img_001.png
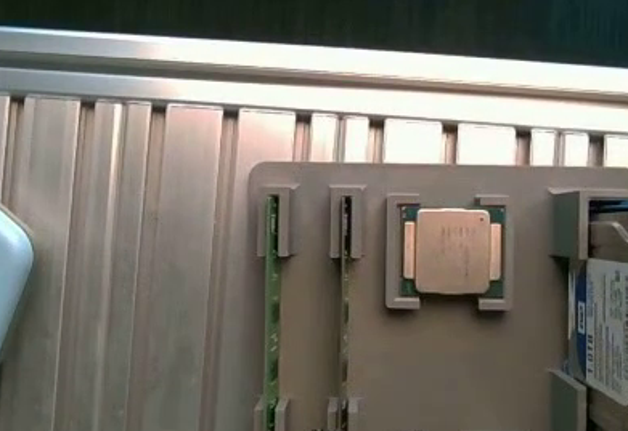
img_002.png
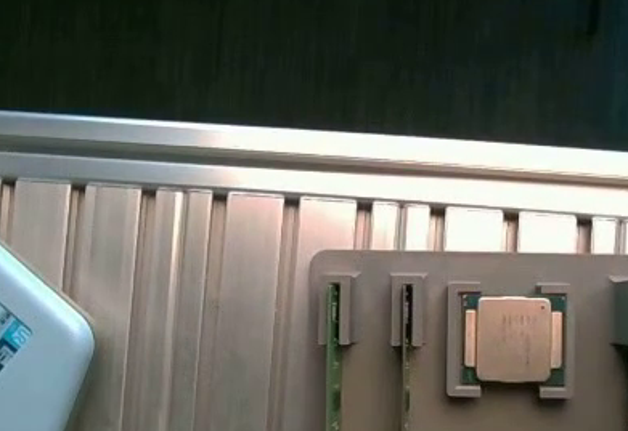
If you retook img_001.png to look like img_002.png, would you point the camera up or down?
up
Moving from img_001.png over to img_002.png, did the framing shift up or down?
up
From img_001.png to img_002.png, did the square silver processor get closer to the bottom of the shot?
yes
